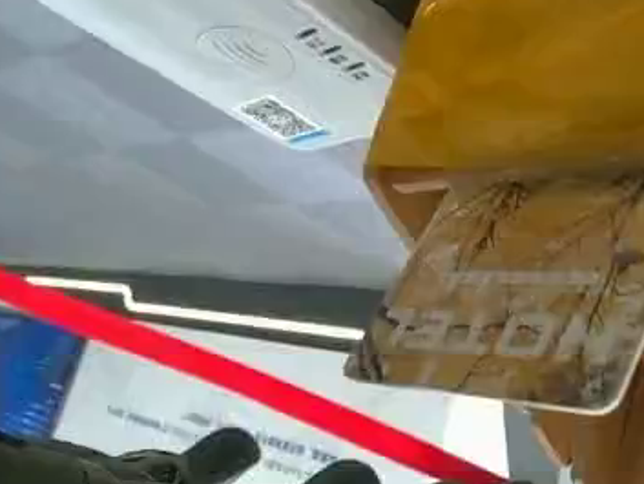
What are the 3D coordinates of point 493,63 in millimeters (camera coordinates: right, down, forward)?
(35, -36, 164)

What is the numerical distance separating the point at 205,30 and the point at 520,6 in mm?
91

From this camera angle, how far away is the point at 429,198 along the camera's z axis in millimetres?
181

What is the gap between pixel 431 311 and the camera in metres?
0.14

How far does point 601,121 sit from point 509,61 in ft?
0.09

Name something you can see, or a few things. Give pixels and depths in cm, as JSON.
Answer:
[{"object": "card", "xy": [535, 287], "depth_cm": 12.9}]

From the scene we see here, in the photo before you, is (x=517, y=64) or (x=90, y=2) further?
(x=90, y=2)

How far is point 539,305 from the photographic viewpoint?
12.6 centimetres

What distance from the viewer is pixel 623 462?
0.787ft

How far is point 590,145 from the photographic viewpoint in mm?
139

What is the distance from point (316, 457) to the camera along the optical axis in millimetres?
3562

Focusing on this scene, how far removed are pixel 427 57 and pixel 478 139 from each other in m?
0.03

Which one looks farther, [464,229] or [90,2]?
[90,2]

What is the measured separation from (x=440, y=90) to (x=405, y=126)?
0.01 meters

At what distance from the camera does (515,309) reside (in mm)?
129

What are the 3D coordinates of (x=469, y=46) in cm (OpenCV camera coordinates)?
(3.2, -4.1, 17.1)

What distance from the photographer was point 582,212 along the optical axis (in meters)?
0.14
